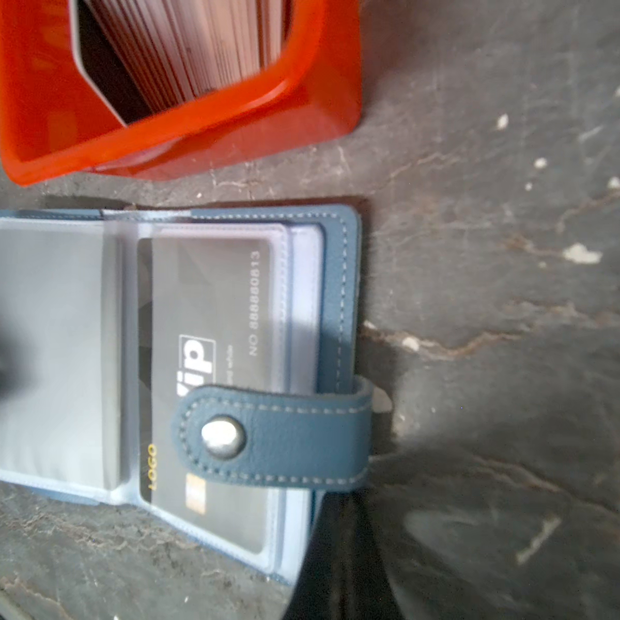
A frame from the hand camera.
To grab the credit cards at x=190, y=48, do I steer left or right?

left

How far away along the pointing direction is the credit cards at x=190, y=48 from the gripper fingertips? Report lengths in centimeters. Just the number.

4.3

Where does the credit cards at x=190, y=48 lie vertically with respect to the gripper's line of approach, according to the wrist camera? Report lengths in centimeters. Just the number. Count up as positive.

10.3

